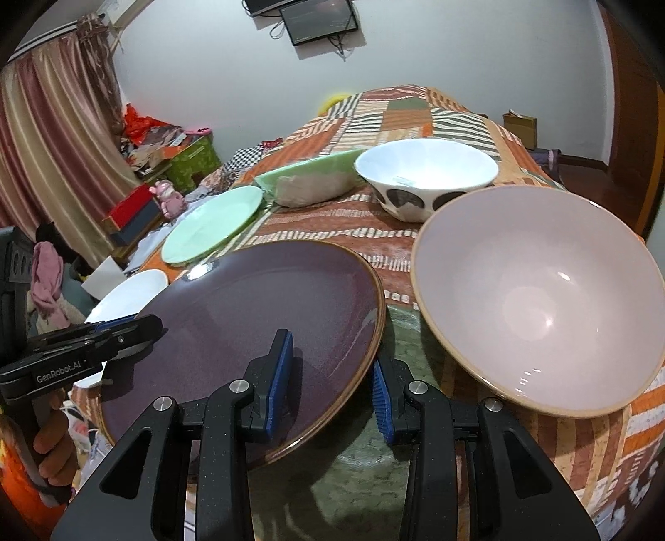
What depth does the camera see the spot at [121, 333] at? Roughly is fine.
133 millimeters
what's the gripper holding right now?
it looks like it's gripping the edge of the dark purple plate.
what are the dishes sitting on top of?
a bed with a striped, patterned cover
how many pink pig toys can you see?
there's just one, over on the left near the curtain.
